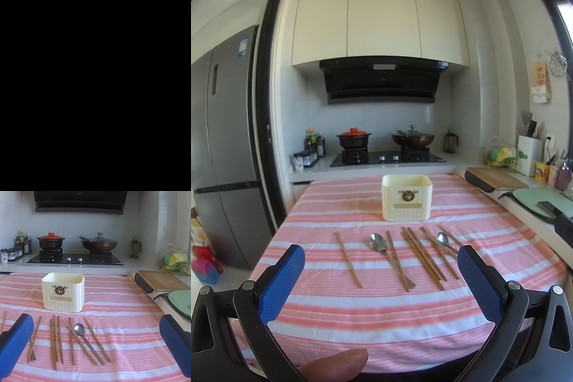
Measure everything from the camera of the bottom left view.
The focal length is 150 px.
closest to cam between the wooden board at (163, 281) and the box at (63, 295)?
In the comparison between the wooden board at (163, 281) and the box at (63, 295), the closer to the camera is the box.
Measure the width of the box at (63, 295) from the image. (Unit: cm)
Side to side, the width of the box at (63, 295) is about 16.6 cm.
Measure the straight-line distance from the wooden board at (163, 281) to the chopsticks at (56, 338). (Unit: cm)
The distance separating the wooden board at (163, 281) and the chopsticks at (56, 338) is roughly 60.7 cm.
